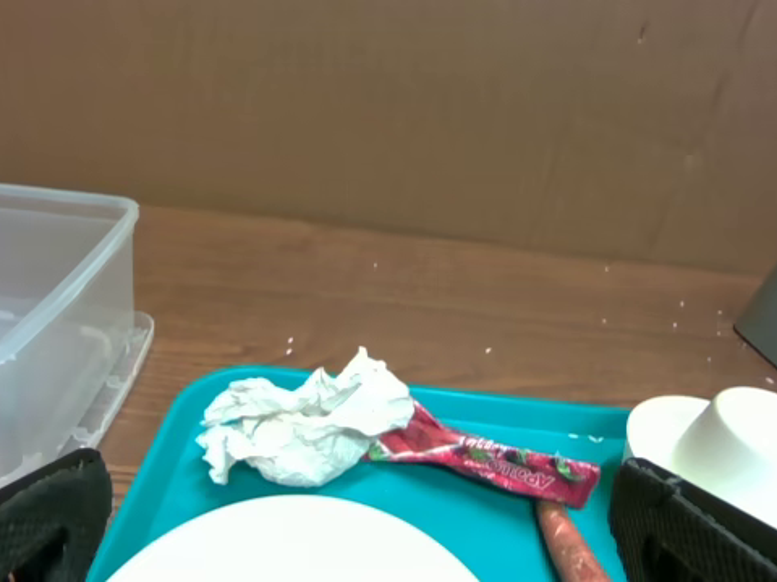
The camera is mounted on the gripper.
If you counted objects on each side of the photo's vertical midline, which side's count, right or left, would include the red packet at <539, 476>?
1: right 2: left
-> 1
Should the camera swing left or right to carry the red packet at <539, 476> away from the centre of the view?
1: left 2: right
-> 1
